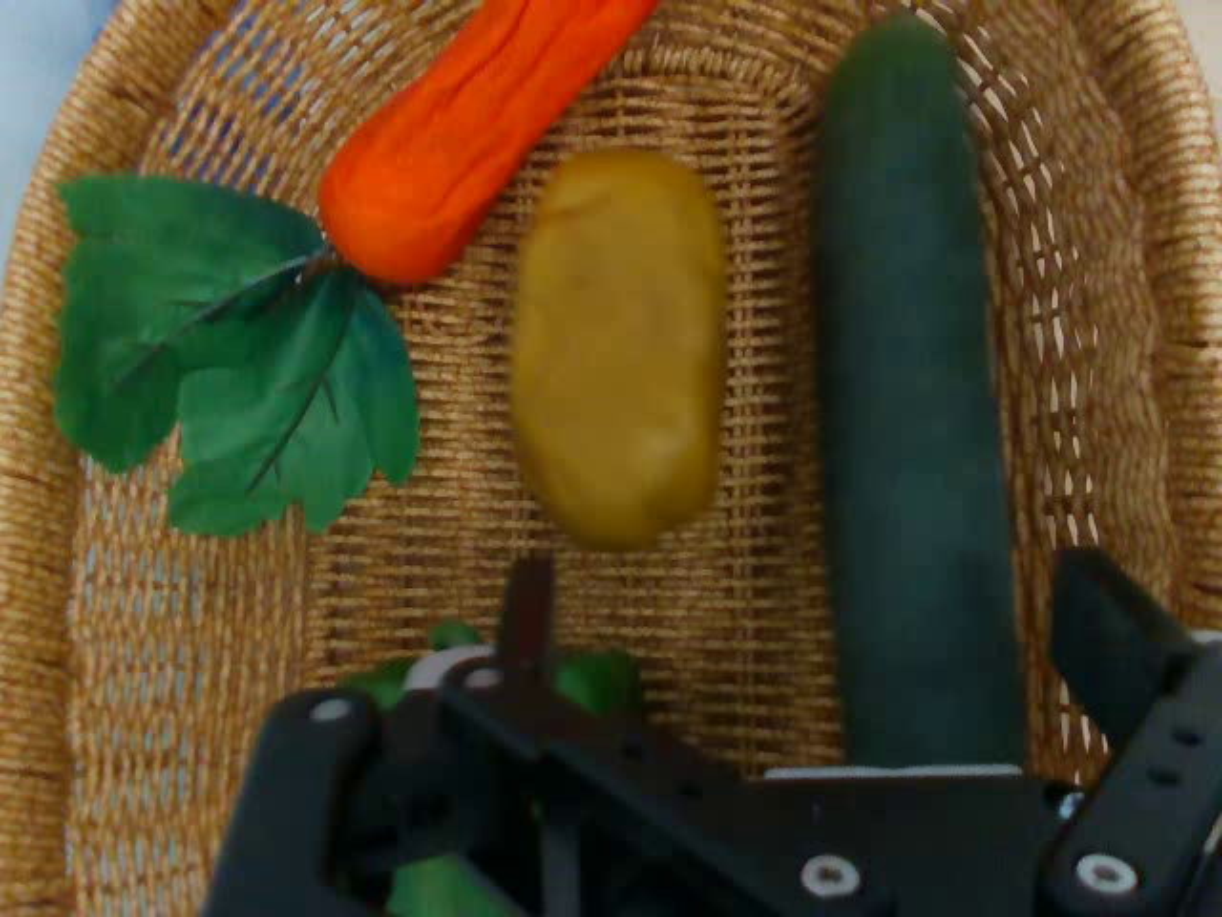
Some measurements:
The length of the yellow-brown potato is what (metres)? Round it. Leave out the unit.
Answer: 0.09
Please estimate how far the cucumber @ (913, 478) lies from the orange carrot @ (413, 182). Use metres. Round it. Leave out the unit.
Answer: 0.14
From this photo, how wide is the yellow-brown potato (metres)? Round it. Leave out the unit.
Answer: 0.05
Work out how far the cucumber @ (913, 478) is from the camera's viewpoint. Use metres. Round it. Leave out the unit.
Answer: 0.23
